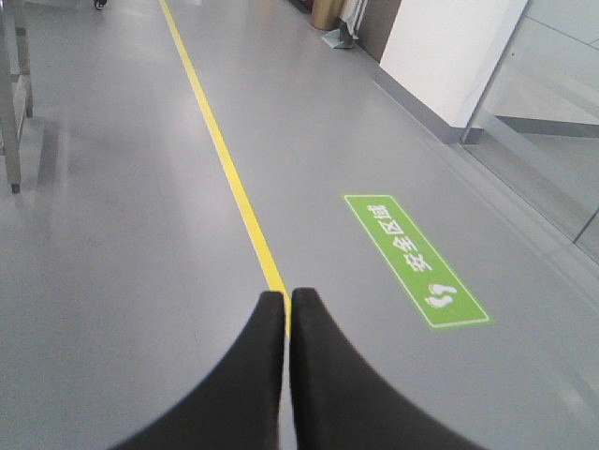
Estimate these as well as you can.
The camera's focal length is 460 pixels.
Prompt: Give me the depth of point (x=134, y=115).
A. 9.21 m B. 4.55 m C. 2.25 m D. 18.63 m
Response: C.

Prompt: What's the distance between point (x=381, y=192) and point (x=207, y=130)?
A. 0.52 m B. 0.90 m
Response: B.

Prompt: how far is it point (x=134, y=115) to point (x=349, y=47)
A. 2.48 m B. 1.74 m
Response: A.

